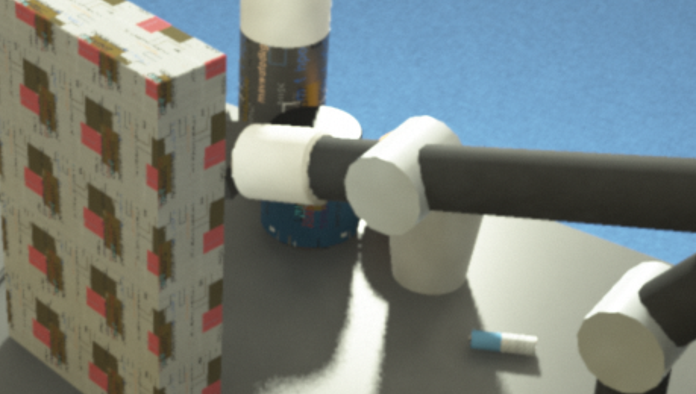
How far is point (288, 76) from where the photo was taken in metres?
1.453

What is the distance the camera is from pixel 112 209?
116.2 cm

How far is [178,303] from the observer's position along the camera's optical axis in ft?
3.872

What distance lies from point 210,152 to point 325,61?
354 mm

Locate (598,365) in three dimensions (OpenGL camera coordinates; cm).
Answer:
(16.7, -11.3, -117.6)

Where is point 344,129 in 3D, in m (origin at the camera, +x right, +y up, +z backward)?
(-0.003, 0.056, -1.438)

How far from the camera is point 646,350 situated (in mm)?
1147

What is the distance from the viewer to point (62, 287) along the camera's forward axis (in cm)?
125.0

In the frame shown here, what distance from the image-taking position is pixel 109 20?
3.732ft

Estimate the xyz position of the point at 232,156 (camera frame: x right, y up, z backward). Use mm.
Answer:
(-87, 30, -1309)

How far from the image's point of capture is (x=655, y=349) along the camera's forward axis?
3.748 feet

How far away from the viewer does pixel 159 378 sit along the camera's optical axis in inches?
47.28

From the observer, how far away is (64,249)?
1228 millimetres
